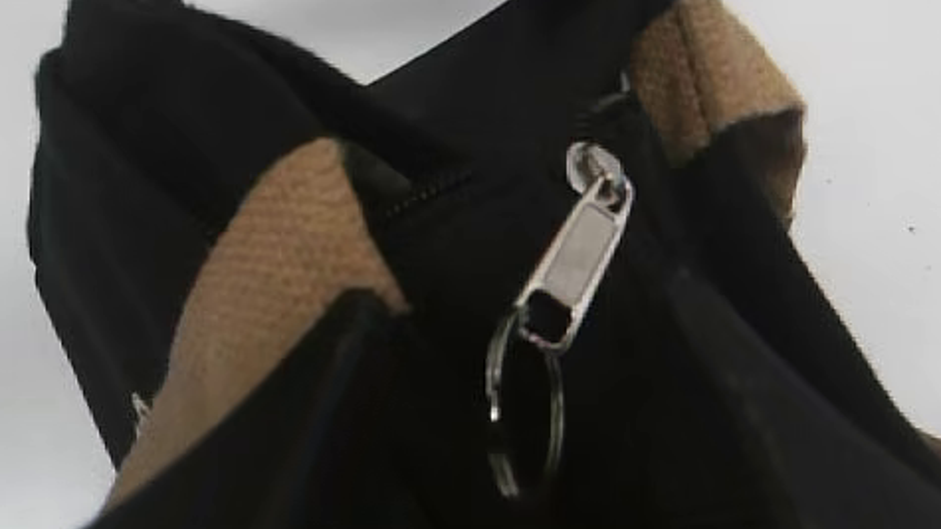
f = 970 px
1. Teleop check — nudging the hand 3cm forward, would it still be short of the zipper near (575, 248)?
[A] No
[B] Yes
A
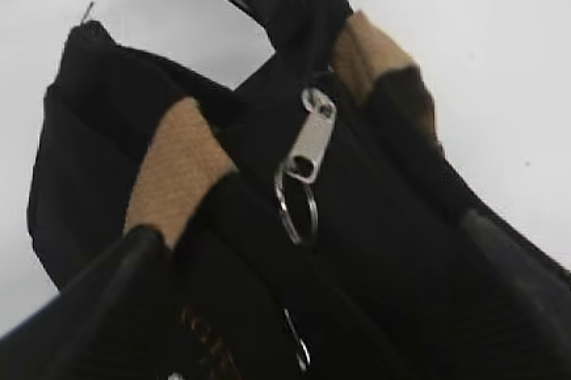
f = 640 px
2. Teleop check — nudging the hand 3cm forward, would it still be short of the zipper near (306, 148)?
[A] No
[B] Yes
B
